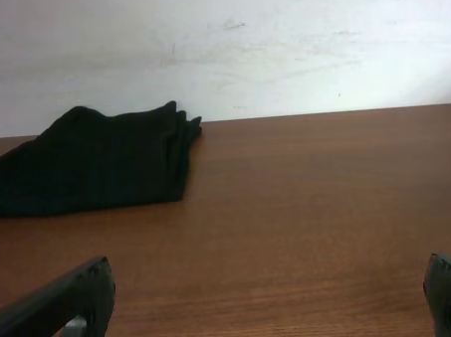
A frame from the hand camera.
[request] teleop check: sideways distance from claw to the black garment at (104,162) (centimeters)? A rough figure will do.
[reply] 25 centimeters to the left
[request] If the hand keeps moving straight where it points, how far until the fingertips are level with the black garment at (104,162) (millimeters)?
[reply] About 348 millimeters
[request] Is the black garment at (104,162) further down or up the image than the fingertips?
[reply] Up
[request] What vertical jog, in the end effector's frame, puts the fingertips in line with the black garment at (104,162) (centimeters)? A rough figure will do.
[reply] 14 centimeters down
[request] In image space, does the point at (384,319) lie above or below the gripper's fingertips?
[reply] Below
